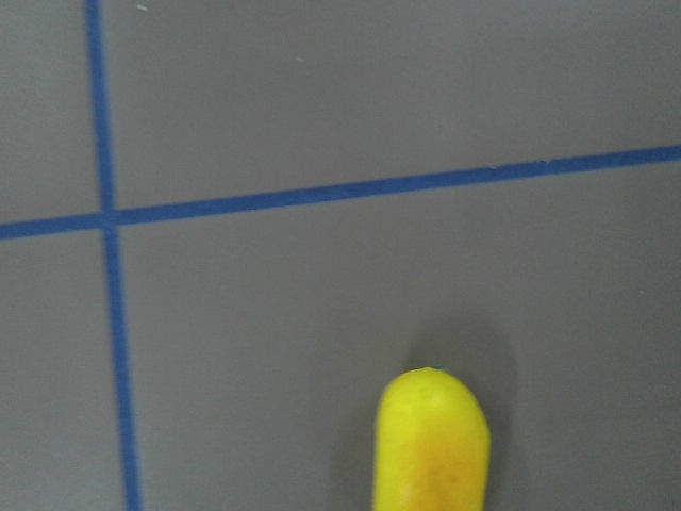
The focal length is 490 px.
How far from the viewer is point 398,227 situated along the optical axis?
26.0cm

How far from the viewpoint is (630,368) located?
26.7 cm

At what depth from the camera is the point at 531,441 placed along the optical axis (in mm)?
268

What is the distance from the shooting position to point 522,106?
0.259m

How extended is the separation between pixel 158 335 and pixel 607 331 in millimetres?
240

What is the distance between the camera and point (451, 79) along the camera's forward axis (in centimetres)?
25.8

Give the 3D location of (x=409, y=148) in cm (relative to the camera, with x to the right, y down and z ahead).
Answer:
(3.6, -5.7, 25.9)

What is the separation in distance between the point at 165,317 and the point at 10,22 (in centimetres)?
17.3

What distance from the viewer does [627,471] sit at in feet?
0.886

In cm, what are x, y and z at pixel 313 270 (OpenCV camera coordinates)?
(-1.4, 0.7, 26.0)

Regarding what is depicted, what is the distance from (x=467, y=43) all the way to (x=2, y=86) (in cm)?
24.3

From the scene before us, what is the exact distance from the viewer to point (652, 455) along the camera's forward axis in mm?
270

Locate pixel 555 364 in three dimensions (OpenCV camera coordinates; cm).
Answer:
(11.6, 5.8, 26.6)

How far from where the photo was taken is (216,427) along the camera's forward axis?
0.265m

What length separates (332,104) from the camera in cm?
25.7

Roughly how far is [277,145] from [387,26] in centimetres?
8.4

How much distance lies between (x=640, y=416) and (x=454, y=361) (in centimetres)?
10.7

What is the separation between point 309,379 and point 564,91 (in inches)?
8.00
